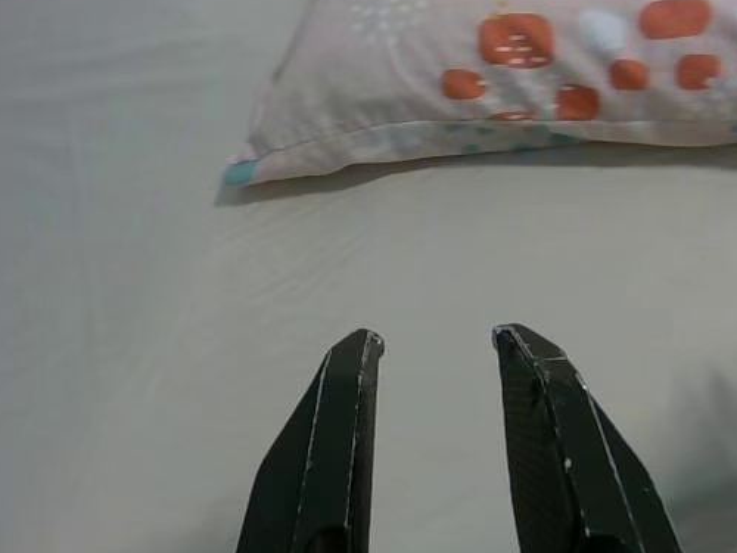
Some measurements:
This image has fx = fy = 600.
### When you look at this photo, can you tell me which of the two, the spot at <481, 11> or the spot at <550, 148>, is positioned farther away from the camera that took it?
the spot at <550, 148>

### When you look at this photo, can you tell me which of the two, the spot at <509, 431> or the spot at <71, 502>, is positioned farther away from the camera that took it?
the spot at <71, 502>

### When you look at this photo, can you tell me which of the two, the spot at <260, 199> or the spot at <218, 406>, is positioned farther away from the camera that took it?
the spot at <260, 199>

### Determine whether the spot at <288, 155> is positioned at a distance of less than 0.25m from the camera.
no

